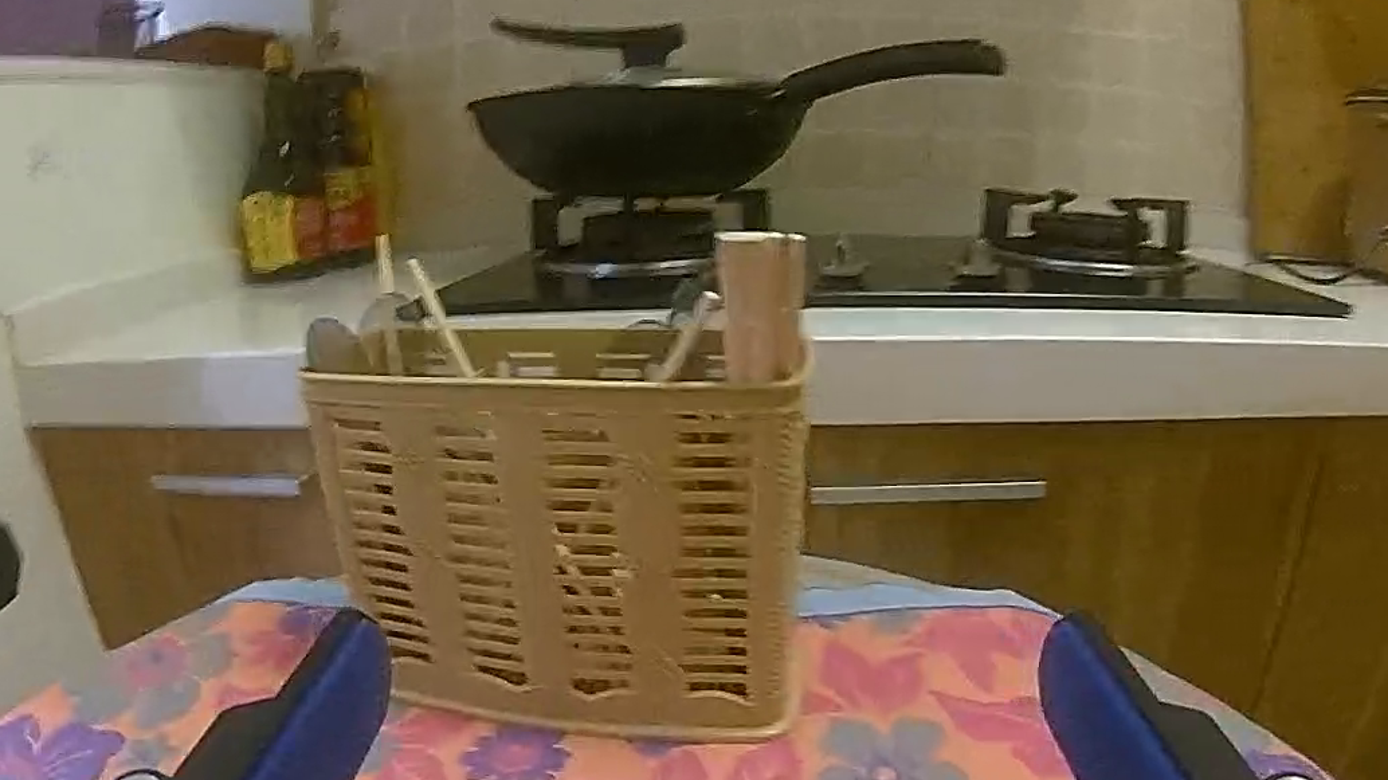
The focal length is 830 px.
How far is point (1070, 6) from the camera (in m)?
0.919
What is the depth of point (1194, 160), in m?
0.963
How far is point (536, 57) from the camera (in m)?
0.982
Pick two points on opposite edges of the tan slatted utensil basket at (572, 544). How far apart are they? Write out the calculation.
Actual size ~ 16.1 cm
Edges: (541, 725), (557, 329)
Apparent size = sqrt((557 - 541)**2 + (725 - 329)**2) = 396 px
